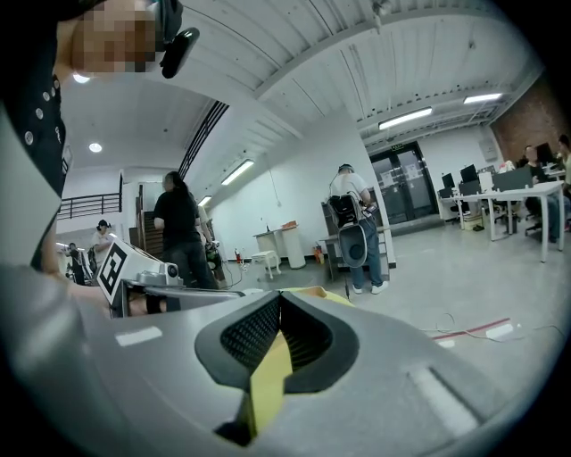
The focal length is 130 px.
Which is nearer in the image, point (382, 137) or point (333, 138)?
point (333, 138)

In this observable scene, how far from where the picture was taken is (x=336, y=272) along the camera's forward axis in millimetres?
2107

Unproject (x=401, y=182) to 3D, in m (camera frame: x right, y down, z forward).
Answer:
(3.675, -1.293, 3.262)

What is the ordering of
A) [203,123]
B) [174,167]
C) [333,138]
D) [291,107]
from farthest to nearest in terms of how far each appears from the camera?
[174,167] > [203,123] > [333,138] > [291,107]

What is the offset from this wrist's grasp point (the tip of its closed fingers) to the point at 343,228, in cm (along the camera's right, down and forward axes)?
(66.9, -0.4, 127.8)

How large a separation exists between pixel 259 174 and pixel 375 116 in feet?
9.73

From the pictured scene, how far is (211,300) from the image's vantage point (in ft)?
0.37

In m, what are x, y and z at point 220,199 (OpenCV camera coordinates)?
(-2.141, -0.861, 4.379)

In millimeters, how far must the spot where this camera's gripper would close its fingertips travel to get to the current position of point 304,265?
2367

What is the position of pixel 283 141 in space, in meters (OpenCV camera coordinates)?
(0.010, -1.825, 2.694)

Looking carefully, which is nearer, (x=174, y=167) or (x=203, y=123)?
(x=203, y=123)

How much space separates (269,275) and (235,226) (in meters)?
2.25

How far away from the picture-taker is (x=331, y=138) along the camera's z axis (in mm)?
2095

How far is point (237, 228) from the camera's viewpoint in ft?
12.95

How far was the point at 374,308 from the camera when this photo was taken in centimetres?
109.8

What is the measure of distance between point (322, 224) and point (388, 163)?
341.6 cm

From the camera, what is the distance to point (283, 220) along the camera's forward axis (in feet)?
9.63

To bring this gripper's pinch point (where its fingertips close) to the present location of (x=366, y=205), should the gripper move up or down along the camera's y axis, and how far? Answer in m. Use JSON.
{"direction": "up", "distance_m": 0.260}

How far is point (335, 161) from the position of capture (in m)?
2.12

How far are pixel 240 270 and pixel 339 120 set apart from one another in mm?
3808

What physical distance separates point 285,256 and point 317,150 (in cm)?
227.2

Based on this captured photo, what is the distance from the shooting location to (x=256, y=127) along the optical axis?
2127 mm

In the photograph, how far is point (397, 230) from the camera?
334.7 cm

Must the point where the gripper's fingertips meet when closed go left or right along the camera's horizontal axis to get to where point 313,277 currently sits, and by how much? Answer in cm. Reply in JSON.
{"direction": "right", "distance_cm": 43.5}

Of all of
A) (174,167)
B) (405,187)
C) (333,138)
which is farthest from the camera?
(174,167)

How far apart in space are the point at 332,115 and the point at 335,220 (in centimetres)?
204.3

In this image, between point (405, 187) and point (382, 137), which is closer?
point (382, 137)
